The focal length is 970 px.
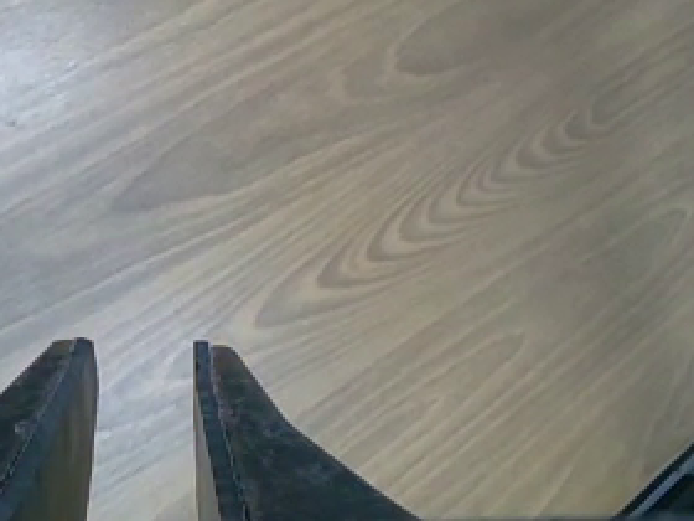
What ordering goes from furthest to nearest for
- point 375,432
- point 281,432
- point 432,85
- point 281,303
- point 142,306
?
point 432,85 → point 375,432 → point 281,303 → point 142,306 → point 281,432

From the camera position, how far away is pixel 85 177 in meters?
0.34

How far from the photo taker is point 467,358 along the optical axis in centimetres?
46.3

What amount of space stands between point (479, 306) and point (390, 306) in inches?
2.18

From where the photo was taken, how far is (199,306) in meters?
0.37

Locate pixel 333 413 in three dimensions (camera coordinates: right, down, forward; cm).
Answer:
(-0.7, 6.4, 41.0)

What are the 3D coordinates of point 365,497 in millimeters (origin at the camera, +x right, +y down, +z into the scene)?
(1, 21, 87)

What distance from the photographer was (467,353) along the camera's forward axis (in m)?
0.46

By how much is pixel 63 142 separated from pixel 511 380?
250 millimetres

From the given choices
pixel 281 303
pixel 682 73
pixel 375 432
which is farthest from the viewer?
pixel 682 73

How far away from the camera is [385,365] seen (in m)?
0.43

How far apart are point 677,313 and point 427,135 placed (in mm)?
204

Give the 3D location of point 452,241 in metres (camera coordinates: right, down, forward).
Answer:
(0.047, -0.009, 0.462)

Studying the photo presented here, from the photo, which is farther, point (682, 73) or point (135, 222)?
point (682, 73)

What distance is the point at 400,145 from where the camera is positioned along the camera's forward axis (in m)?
0.44

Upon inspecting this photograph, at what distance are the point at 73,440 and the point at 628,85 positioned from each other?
49.6 cm

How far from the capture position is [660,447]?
0.55 meters

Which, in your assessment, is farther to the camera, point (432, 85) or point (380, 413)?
point (432, 85)

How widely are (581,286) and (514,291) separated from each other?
0.05 meters

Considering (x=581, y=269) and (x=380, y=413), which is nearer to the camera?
(x=380, y=413)

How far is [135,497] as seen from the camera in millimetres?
349

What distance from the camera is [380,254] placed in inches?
17.04
